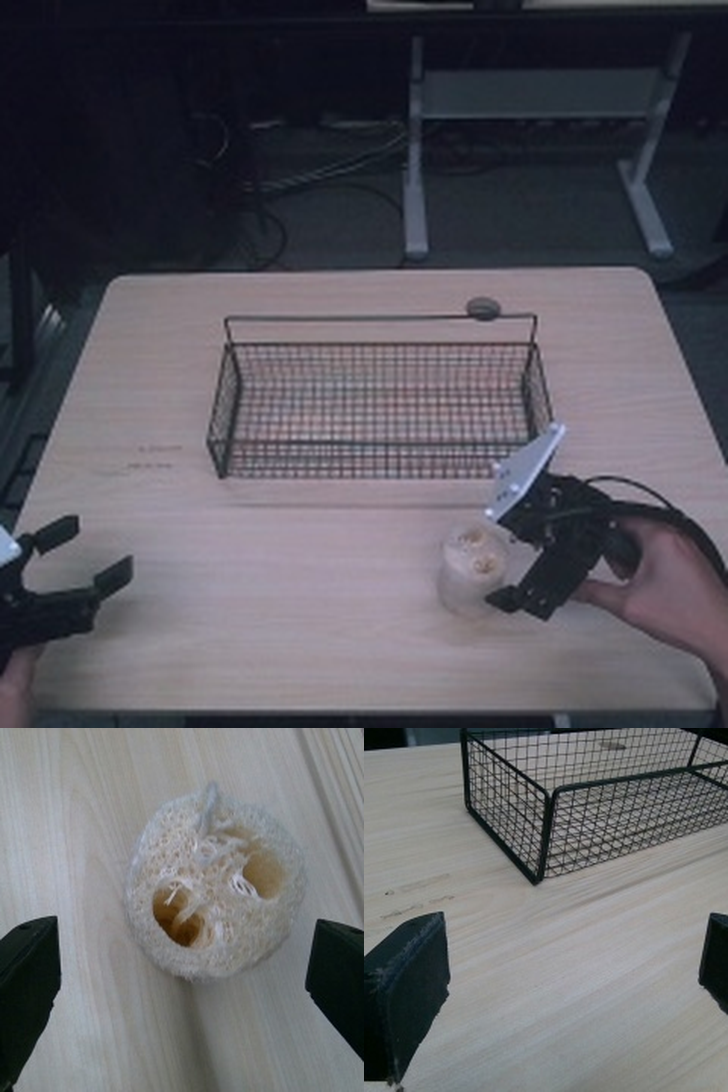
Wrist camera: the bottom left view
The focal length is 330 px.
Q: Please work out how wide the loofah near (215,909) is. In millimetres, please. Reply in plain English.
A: The estimated width of the loofah near (215,909) is 58mm.
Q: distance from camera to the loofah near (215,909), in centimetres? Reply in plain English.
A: The distance between the lens and the loofah near (215,909) is 10.8cm.
